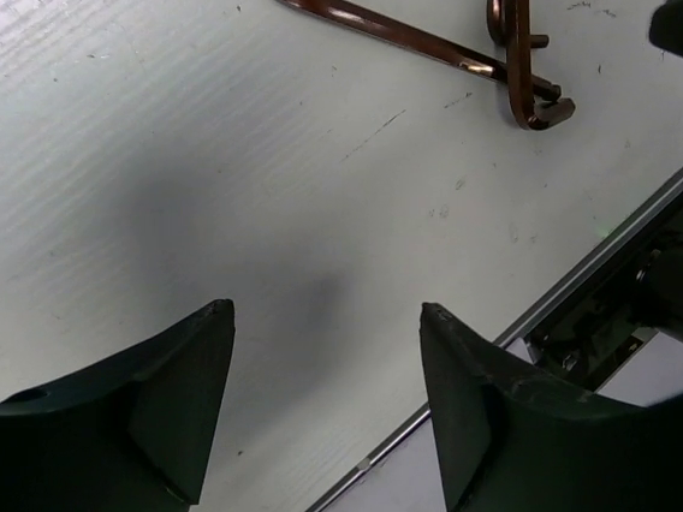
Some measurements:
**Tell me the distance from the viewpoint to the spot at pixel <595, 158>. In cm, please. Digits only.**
26.8

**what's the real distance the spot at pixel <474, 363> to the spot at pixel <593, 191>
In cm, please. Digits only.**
22.9

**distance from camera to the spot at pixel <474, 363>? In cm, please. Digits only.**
9.3

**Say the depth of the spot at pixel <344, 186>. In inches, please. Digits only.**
8.0

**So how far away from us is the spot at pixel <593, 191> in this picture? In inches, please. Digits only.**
10.9

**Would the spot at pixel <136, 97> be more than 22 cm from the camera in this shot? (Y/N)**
N

